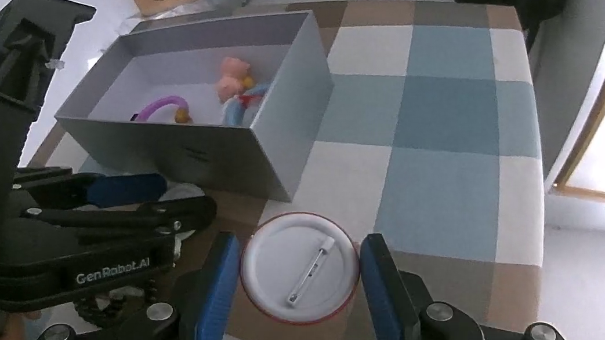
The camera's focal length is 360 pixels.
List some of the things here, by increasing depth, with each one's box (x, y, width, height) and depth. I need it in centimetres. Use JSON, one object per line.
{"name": "gray box", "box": [56, 12, 277, 188], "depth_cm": 17.0}
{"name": "pink toy figure", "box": [215, 57, 39, 47], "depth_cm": 25.3}

